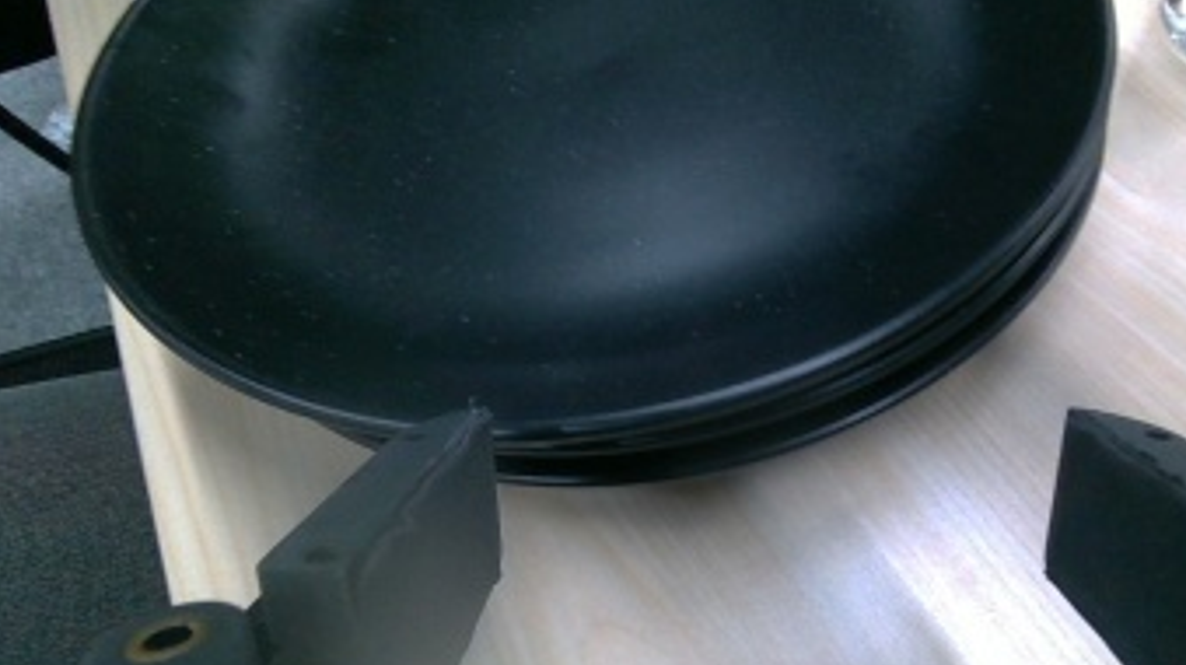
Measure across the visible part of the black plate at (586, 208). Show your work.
Actual size ≈ 18.6 cm
Edge pixels: (82, 220), (1047, 220)
Apparent size = 1047 - 82 = 965 px
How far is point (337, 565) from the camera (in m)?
0.07
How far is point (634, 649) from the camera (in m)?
0.14
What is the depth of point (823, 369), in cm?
12.2
